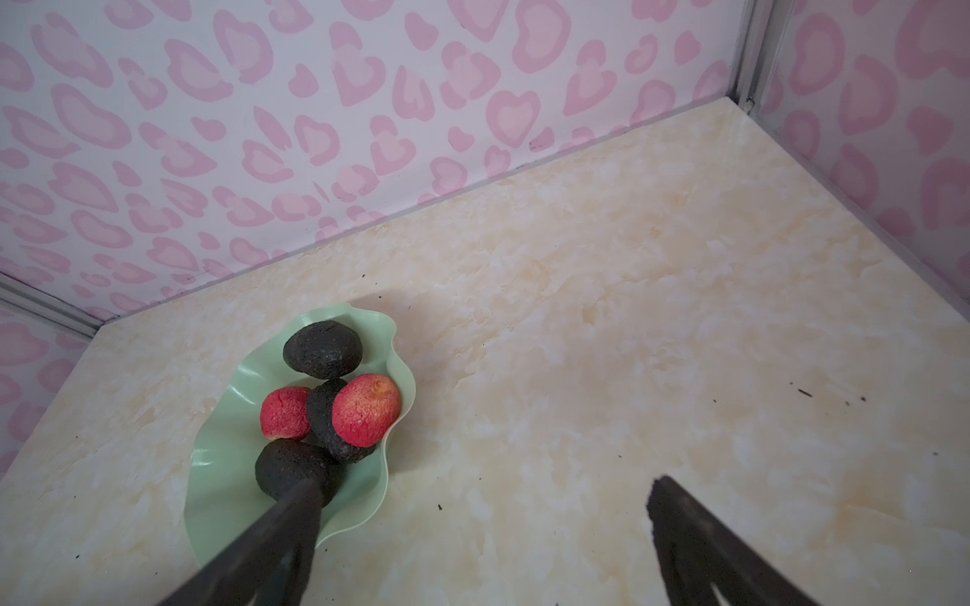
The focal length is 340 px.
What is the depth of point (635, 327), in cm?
31.1
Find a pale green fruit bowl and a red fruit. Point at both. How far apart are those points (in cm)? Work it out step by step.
Pale green fruit bowl: at (227, 501), depth ~ 30.0 cm
Red fruit: at (369, 400), depth ~ 28.0 cm
Gap across the image ~ 16.0 cm
Depth gap = 30.0 - 28.0 = 2.0 cm
Distance = sqrt(gap across the image**2 + depth gap**2) = sqrt(16.0**2 + 2.0**2) = 16.1 cm
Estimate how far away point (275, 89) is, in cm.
41.6
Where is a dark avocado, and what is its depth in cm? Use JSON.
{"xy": [325, 348], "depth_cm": 31.0}
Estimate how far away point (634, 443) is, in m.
0.263
